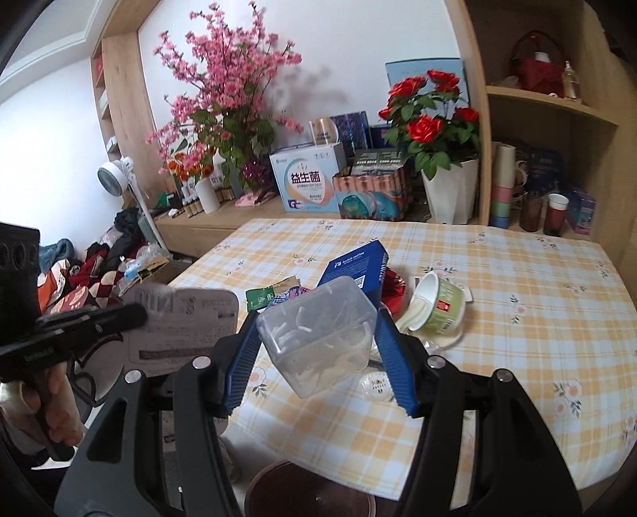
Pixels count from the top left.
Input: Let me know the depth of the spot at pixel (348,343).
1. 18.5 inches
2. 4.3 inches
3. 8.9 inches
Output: 2.
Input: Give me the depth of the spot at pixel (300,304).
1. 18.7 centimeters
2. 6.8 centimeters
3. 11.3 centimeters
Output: 3.
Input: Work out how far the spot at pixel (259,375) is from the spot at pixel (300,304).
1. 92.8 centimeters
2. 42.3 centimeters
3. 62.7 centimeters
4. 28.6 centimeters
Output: 4.
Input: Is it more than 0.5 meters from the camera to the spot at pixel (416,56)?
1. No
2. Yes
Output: 2.
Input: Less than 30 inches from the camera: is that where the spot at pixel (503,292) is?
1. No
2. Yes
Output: 2.
